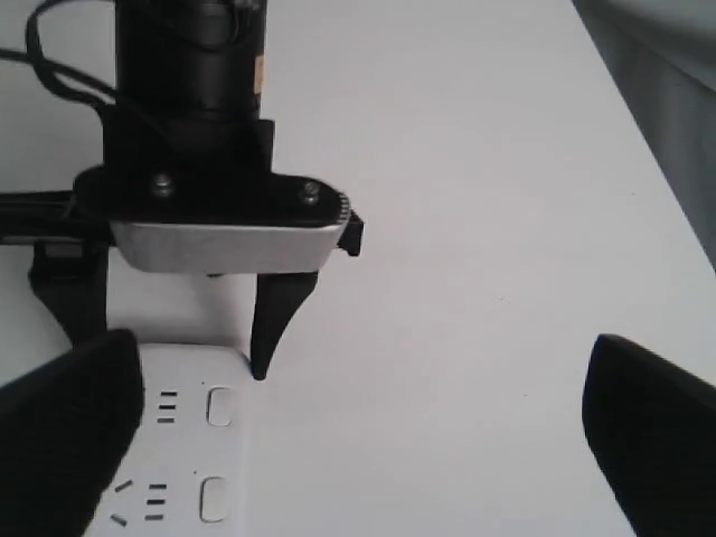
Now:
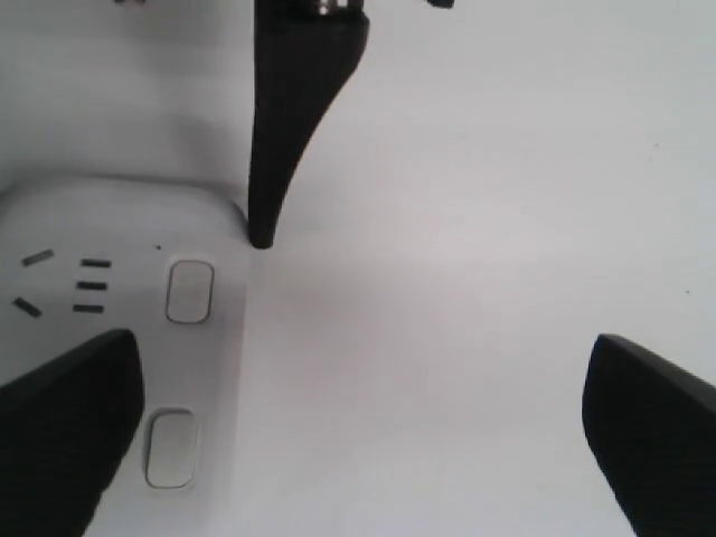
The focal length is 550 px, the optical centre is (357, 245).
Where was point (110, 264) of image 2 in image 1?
[176, 394]
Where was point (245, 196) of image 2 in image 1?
[245, 345]
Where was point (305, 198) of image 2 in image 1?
[282, 344]
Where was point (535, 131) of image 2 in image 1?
[423, 291]
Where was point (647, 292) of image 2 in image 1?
[498, 392]
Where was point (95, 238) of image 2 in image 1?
[168, 379]
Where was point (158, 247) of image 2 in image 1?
[202, 383]
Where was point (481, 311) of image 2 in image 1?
[393, 410]
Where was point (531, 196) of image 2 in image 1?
[422, 333]
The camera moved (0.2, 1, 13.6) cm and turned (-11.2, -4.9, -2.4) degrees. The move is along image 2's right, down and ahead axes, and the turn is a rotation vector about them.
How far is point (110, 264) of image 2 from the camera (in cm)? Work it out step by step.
In image 1: (176, 394)
Lens distortion: small
Corrected for the turn = (176, 394) rotated by (11.2, 4.9, 2.4) degrees = (228, 275)
Shift in x = 228 - 110 = 118 px
Pixels from centre = 228 - 357 = -129 px
Depth = (focal length * move right - pixels from centre * move ahead) / shift = (550 * 0.2 - (-129) * 13.6) / 118 = (110 - (-1754.4)) / 118 = 1864.4 / 118 = 15.8 cm
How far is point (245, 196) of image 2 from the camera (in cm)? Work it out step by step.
In image 1: (245, 345)
Lens distortion: small
Corrected for the turn = (245, 345) rotated by (11.2, 4.9, 2.4) degrees = (293, 232)
Shift in x = 293 - 245 = 48 px
Pixels from centre = 293 - 357 = -64 px
Depth = (focal length * move right - pixels from centre * move ahead) / shift = (550 * 0.2 - (-64) * 13.6) / 48 = (110 - (-870.4)) / 48 = 980.4 / 48 = 20.4 cm
